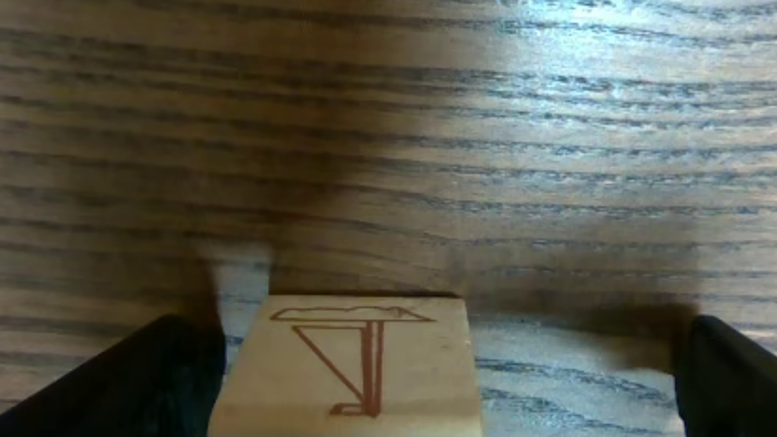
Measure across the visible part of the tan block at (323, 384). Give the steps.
True span ≈ 3.0 cm
Edge pixels: (227, 384), (475, 384)
Apparent span = 475 - 227 = 248 px
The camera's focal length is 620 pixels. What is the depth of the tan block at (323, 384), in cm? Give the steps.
Depth = focal length · true span / apparent span = 620 · 3.0 / 248 = 7.5 cm
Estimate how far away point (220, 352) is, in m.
0.097
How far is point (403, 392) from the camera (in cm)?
7.2
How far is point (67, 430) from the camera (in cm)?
6.3
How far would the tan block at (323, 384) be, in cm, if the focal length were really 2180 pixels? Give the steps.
Depth = focal length · true span / apparent span = 2180 · 3.0 / 248 = 26.4 cm
